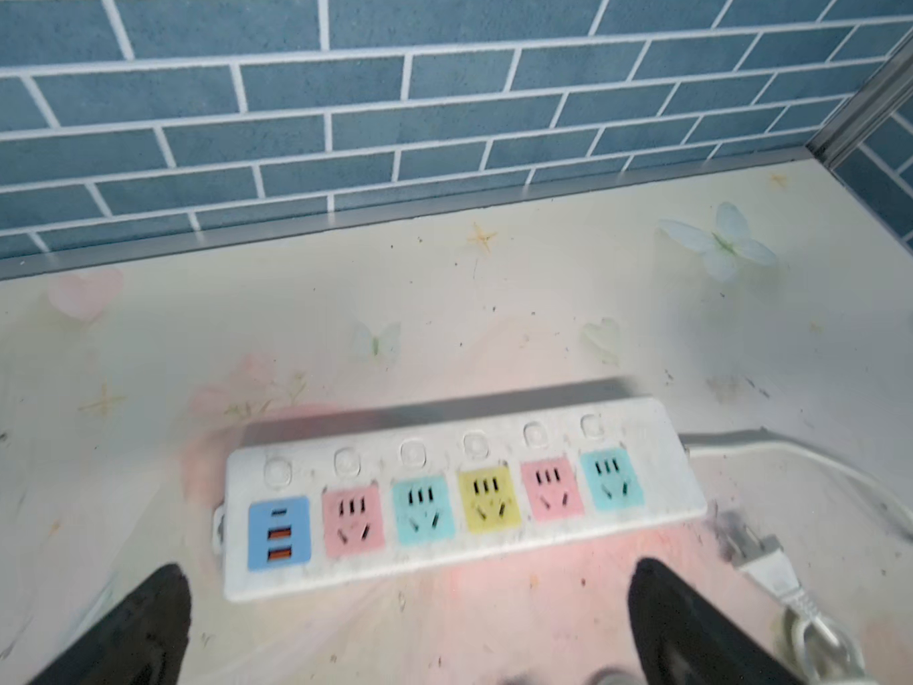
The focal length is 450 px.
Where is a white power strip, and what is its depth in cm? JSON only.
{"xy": [344, 508], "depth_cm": 26.7}
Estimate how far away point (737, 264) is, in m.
0.445
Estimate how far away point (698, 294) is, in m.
0.419
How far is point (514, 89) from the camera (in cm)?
38.0
